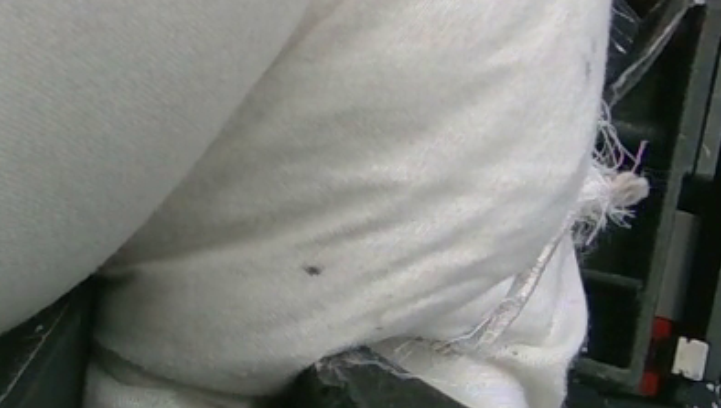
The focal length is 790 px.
[request] If I'm looking through this camera, how far away is the point at x=613, y=366?
[reply] 7.9 inches.
[request] I'd like to know how much farther the point at x=482, y=317 is than the point at x=105, y=172 from where the camera is.
[reply] 1.3 inches.
[request] Need the closer of the point at x=685, y=352 and the point at x=236, y=401 to the camera.
[reply] The point at x=236, y=401.
